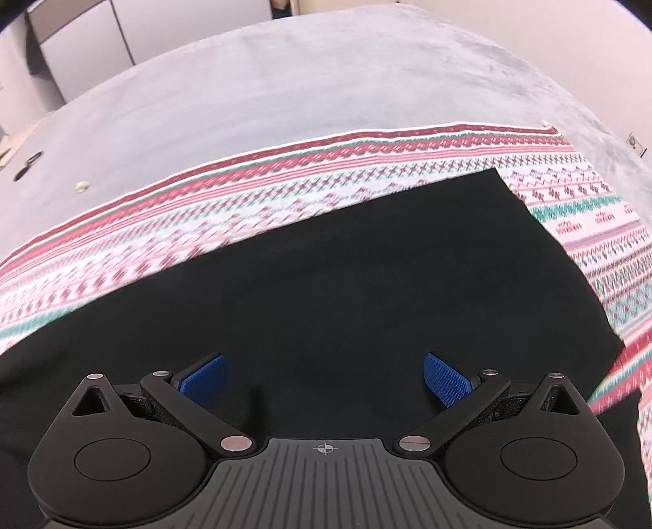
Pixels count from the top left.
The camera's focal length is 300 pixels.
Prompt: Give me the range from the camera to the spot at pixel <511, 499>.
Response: From where the picture was taken, the spot at pixel <511, 499> is about 1.4 inches away.

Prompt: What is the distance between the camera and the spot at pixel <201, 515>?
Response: The distance from the camera to the spot at pixel <201, 515> is 1.4 inches.

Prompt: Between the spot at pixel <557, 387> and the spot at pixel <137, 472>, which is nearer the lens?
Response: Comparing the spot at pixel <137, 472> and the spot at pixel <557, 387>, the smaller distance from the camera belongs to the spot at pixel <137, 472>.

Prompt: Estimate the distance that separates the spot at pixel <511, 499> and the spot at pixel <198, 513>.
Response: The Euclidean distance from the spot at pixel <511, 499> to the spot at pixel <198, 513> measures 2.1 inches.

